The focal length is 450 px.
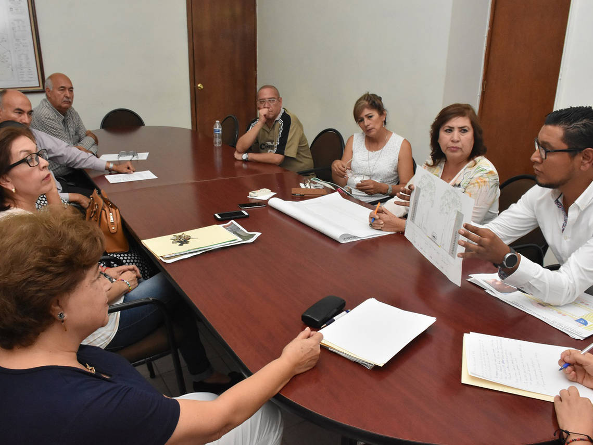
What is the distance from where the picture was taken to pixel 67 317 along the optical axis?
90 centimetres

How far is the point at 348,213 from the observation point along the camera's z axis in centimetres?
215

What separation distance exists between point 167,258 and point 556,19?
122 inches

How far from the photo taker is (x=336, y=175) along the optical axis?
3274 millimetres

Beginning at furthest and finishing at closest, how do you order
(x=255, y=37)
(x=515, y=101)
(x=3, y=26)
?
(x=255, y=37), (x=3, y=26), (x=515, y=101)

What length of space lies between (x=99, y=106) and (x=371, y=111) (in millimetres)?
3870

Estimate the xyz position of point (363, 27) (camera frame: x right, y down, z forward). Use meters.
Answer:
(0.64, -1.86, 4.28)

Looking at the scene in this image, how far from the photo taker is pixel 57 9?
494 cm

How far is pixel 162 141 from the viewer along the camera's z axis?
405cm

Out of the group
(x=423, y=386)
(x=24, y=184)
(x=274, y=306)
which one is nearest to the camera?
(x=423, y=386)

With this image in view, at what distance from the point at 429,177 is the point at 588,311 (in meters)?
0.62

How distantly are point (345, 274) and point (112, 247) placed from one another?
1.11 metres

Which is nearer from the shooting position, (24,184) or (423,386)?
(423,386)

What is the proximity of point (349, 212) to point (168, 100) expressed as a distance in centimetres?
448

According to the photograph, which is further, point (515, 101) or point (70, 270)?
point (515, 101)

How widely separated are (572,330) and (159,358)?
1332 mm

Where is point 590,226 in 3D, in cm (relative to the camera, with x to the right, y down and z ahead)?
(102, 1, 158)

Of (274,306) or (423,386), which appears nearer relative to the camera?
(423,386)

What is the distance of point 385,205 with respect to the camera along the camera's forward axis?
91.4 inches

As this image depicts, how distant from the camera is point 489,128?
12.0ft

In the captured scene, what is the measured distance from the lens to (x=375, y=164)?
3.09 meters

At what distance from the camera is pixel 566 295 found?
1.35m

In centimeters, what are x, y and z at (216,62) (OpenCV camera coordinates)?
(-108, -216, 602)
